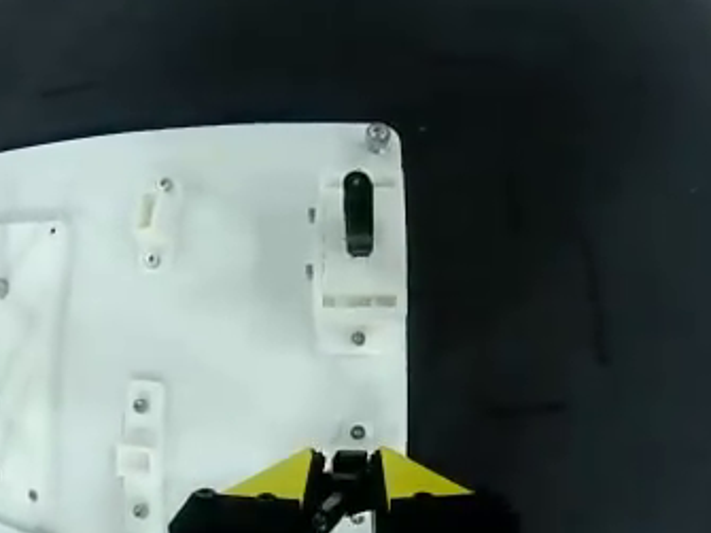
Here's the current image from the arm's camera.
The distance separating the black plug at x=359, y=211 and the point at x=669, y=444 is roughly 16 centimetres.
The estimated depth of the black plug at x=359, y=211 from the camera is 12 centimetres.
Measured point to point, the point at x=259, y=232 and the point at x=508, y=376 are 11 centimetres apart.
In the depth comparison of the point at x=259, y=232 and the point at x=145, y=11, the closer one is the point at x=259, y=232.
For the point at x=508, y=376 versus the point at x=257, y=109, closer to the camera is the point at x=508, y=376.
